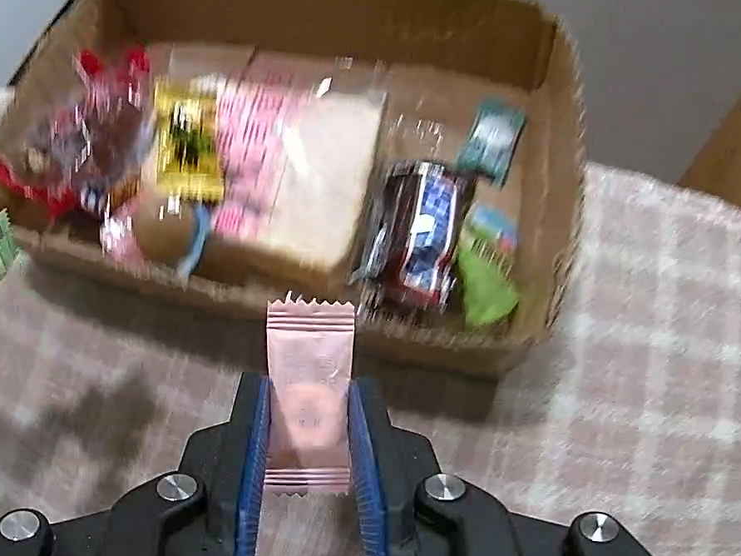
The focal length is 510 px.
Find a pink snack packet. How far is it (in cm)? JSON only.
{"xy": [308, 390], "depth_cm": 12.5}
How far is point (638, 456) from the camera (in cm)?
17.7
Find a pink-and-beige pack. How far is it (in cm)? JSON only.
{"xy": [299, 174], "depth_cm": 20.5}
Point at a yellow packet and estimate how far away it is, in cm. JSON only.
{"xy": [187, 145], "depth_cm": 20.2}
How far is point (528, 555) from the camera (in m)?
0.065
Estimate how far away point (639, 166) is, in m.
0.766
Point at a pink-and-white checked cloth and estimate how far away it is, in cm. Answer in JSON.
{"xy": [674, 357], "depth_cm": 19.0}
